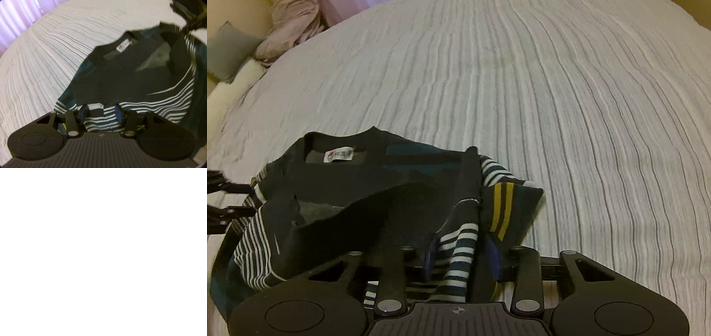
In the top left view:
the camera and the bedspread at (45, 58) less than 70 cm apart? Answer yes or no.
yes
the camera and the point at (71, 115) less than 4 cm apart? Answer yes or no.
no
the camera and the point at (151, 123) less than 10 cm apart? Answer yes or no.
yes
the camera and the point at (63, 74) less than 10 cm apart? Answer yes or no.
no
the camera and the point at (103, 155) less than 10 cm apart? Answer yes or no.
yes
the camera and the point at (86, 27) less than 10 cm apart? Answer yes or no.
no
